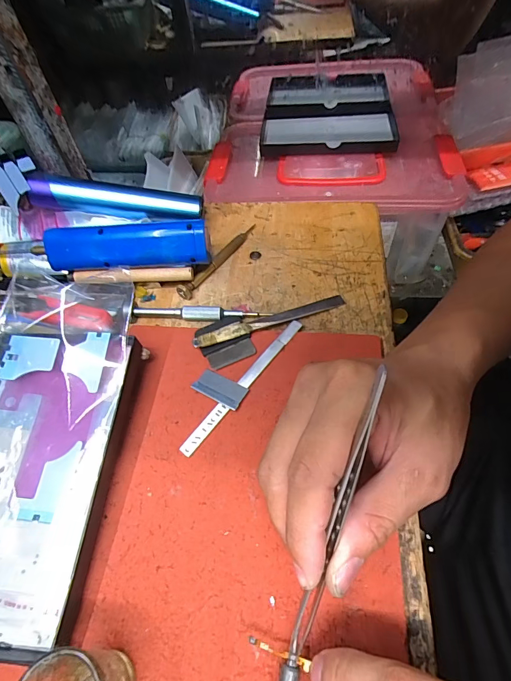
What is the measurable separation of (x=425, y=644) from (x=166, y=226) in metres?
0.303

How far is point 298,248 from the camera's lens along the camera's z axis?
1.119 feet

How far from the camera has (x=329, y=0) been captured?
654 millimetres

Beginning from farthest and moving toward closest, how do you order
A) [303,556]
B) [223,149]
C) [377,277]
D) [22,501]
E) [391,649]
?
[223,149] → [377,277] → [22,501] → [391,649] → [303,556]

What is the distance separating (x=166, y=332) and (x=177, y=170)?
1.112 feet

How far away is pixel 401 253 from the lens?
1.581 ft

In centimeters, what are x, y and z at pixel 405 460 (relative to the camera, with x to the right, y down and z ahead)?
(6.7, 5.4, 16.5)

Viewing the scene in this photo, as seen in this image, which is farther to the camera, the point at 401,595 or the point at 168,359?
the point at 168,359

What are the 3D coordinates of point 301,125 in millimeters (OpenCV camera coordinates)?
(64, -298, 511)

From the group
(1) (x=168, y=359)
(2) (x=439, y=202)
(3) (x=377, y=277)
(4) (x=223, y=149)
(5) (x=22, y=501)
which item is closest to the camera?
(5) (x=22, y=501)

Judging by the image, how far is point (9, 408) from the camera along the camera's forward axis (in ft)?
0.753

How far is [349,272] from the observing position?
0.320 m

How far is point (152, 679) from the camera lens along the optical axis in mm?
174

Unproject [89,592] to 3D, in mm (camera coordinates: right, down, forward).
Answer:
(-88, 133, 195)

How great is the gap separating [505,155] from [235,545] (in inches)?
21.31

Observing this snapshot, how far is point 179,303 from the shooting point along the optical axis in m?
0.313

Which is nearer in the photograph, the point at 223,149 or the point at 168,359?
the point at 168,359

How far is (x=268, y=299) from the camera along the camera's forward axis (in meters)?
0.310

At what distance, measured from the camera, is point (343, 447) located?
0.149 meters

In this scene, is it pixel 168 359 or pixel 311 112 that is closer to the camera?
pixel 168 359

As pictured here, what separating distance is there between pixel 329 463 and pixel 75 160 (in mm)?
351

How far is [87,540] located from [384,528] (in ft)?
0.529
